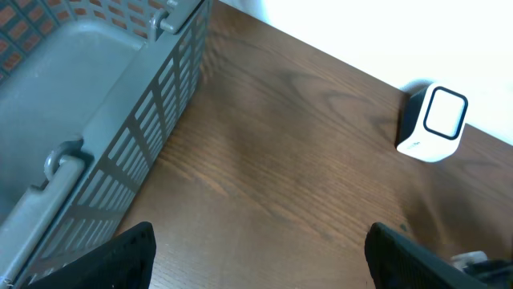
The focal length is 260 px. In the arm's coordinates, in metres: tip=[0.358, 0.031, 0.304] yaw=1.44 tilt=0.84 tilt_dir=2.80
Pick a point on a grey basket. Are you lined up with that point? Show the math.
Grey basket: pixel (100, 75)
Going straight down, the gripper lands at: (208, 240)
Offset right in the picture ≈ -0.192 m
Offset up in the picture ≈ 0.245 m
Picture right, in the arm's axes = (cos(yaw), sin(yaw)) = (cos(1.44), sin(1.44)) = (0.130, 0.991)
Picture up, in the arm's axes = (-sin(yaw), cos(yaw)) = (-0.991, 0.130)
Move = offset right × picture right + offset up × picture up = -0.192 × (0.130, 0.991) + 0.245 × (-0.991, 0.130) = (-0.268, -0.158) m
New position = tip + move = (0.358, 0.031) + (-0.268, -0.158) = (0.090, -0.127) m
Distance to move = √((-0.268)² + (-0.158)²) = 0.311 m
Lined up (within 0.02 m)? 0.311 ≥ 0.02, so no
